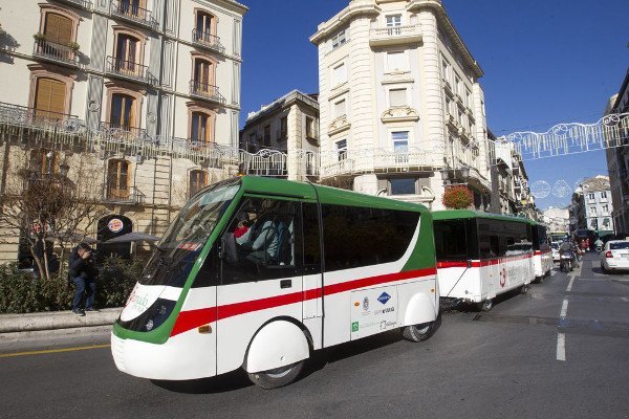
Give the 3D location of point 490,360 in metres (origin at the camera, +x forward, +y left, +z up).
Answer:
(5.58, -2.61, -2.25)

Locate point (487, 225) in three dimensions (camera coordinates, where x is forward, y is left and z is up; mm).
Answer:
(10414, -4814, -451)

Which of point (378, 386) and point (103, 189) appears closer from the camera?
point (378, 386)

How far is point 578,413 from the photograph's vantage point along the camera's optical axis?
3.79m

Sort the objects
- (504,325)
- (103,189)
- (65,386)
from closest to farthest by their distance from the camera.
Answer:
(65,386)
(504,325)
(103,189)

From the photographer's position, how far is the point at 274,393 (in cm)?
443

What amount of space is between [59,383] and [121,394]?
1.03 metres

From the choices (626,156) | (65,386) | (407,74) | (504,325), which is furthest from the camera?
(626,156)

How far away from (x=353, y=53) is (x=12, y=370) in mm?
26746

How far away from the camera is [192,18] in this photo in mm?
24938

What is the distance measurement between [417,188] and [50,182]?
67.2 feet

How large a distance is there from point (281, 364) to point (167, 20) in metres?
25.5

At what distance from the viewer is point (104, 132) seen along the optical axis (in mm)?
20375

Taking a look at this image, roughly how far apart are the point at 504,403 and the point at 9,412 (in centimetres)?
524

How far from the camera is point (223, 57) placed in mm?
25984

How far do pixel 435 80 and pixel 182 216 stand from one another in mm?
24903

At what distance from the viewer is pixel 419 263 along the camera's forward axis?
271 inches

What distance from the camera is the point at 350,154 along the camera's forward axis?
2650 centimetres

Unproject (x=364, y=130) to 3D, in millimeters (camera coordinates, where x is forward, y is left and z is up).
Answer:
(26078, -3460, 5499)

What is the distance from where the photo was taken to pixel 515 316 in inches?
356

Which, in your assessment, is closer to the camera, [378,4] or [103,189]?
[103,189]

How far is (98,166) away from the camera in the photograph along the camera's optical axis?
18.6m

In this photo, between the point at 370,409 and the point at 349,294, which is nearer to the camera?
the point at 370,409
